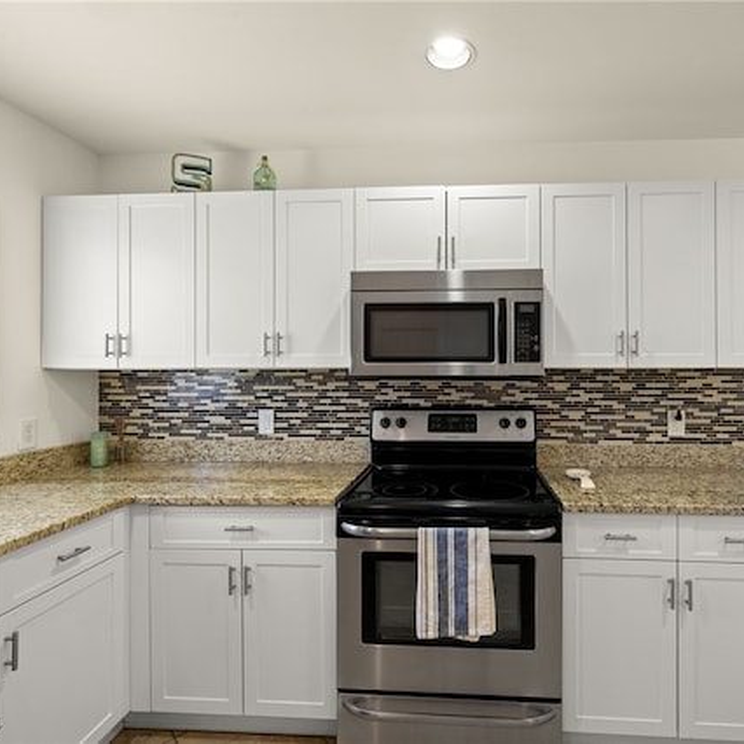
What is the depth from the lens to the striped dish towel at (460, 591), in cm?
182.5
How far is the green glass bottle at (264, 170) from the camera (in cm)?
240.2
